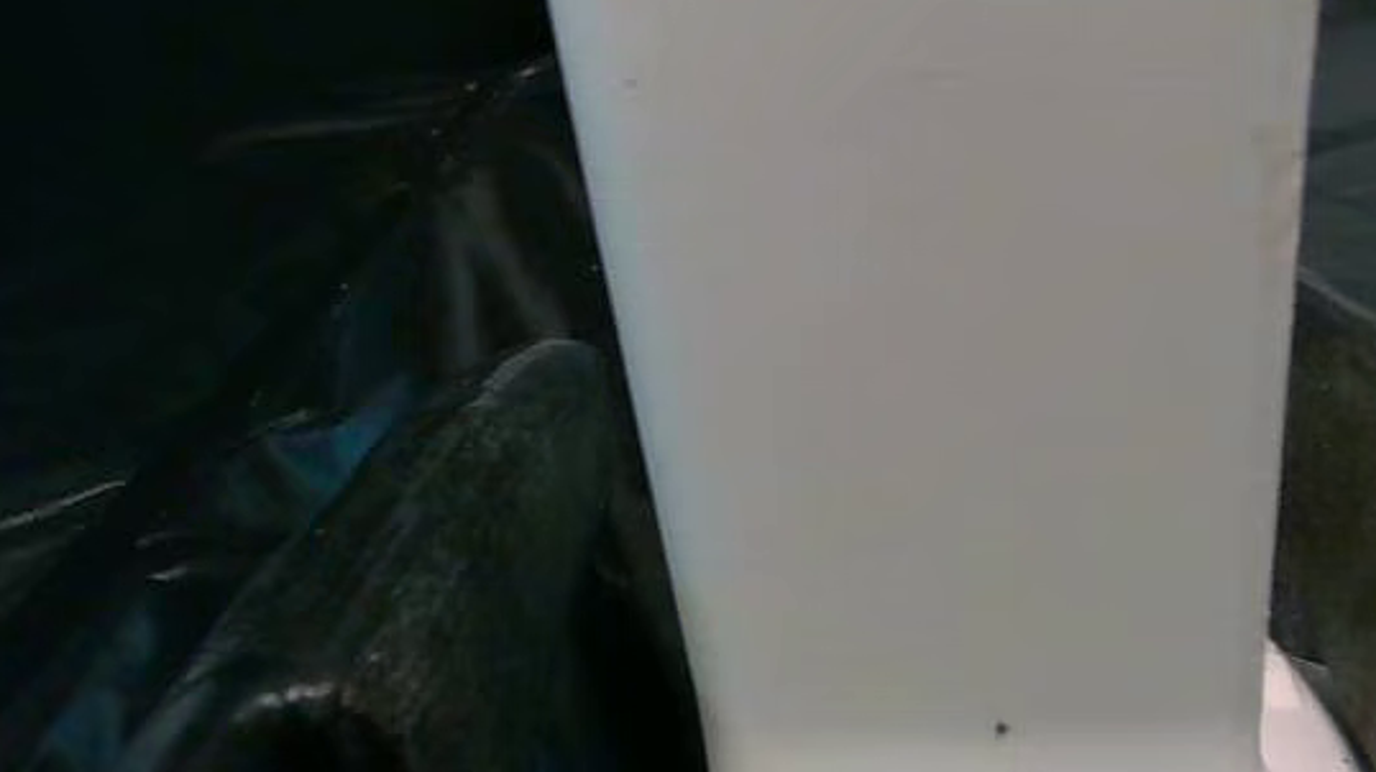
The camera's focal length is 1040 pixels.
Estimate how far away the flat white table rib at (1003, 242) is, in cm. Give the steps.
True span ~ 4.1 cm
Endpoints: (599, 242), (1297, 242)
Apparent span = 1297 - 599 = 698 px
Distance = focal length * true span / apparent span = 1040 * 4.1 / 698 = 6.1 cm
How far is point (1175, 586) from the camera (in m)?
0.066
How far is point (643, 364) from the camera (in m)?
0.065
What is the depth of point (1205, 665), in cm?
6.7
